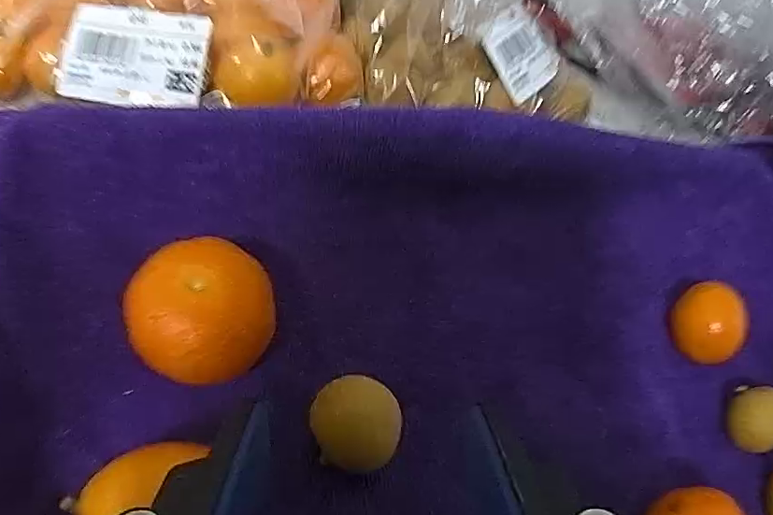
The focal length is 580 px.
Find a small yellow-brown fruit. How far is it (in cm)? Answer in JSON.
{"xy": [356, 424], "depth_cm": 14.4}
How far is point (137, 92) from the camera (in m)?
0.19
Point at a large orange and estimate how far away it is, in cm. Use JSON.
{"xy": [200, 309], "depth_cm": 13.9}
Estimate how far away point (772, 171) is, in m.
0.25
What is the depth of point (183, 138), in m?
0.16
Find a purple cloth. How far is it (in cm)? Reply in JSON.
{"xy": [471, 219], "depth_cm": 20.7}
